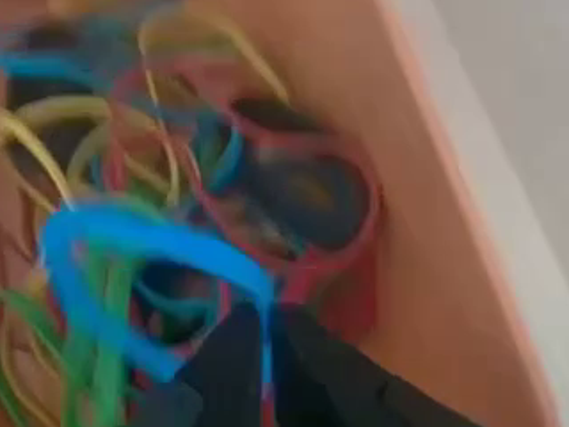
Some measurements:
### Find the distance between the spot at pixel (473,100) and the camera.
20.8 centimeters or so.

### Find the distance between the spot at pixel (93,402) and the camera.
16.3 centimeters or so.

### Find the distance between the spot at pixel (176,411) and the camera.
6.4 centimeters or so.

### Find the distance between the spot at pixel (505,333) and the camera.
11.5 centimeters or so.

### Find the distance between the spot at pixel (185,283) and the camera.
15.8 centimeters or so.

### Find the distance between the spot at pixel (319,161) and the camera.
15.8 centimeters or so.

